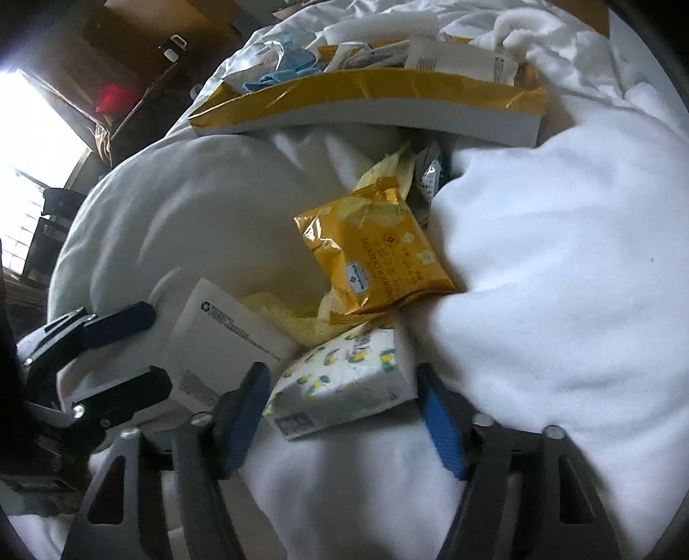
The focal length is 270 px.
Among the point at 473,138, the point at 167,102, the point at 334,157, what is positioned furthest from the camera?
the point at 167,102

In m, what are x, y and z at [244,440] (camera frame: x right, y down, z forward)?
(-0.035, 0.053, 0.082)

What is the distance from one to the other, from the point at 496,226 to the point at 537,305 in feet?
0.160

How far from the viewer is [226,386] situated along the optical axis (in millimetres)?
142

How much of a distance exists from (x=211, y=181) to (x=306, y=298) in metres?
0.114

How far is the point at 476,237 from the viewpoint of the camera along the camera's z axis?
0.370 ft

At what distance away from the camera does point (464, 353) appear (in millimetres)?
98

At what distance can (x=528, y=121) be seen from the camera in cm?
8.8

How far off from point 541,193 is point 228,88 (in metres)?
0.303

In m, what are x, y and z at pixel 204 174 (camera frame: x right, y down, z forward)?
(-0.104, -0.094, 0.167)

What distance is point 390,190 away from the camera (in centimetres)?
14.2

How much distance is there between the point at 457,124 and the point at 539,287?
4.01 inches

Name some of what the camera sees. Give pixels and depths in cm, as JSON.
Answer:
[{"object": "lemon-print tissue pack", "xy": [344, 387], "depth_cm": 10.2}]

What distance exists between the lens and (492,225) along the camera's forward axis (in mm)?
105

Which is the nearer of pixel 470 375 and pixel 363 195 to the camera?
pixel 470 375

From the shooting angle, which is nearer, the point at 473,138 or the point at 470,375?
the point at 470,375

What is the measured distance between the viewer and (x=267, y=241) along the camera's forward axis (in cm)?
17.4

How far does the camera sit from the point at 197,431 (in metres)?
0.068
